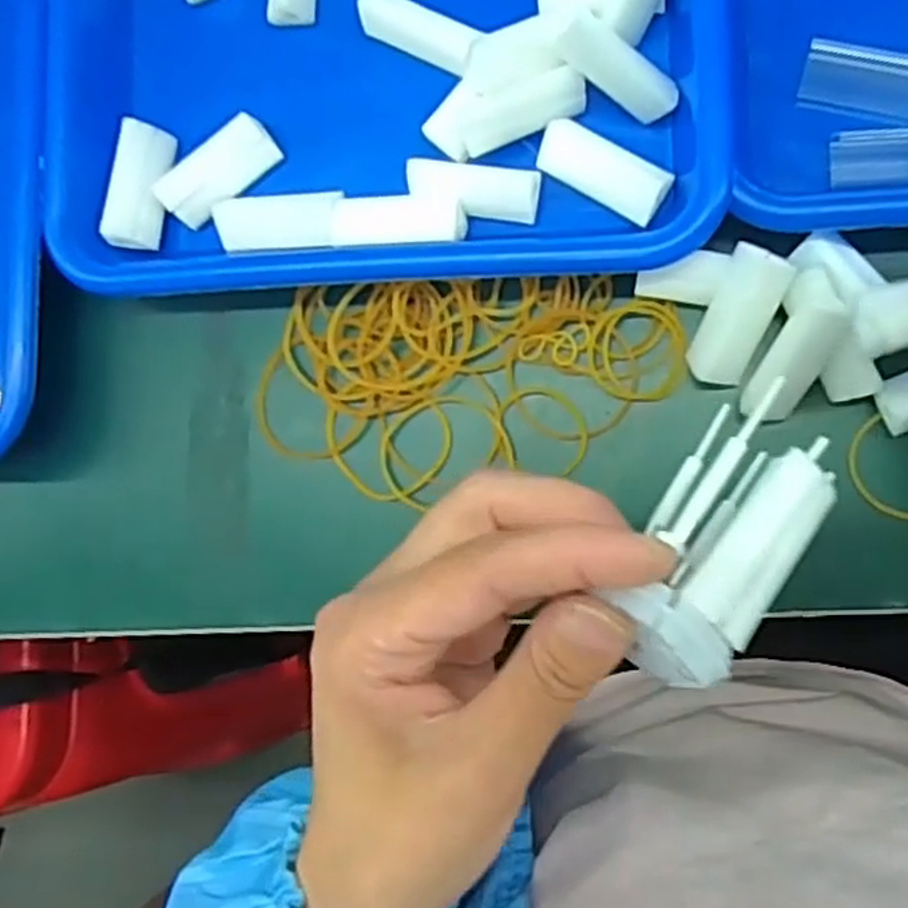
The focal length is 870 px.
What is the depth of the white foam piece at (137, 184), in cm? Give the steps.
Edge pixels: (152, 125), (126, 249)
Real size ≈ 4.7 cm
Apparent size = √((152 − 126)² + (249 − 125)²) = 127 px
Distance from the camera = focal length × real size / apparent size = 870 × 4.7 / 127 = 32.2 cm
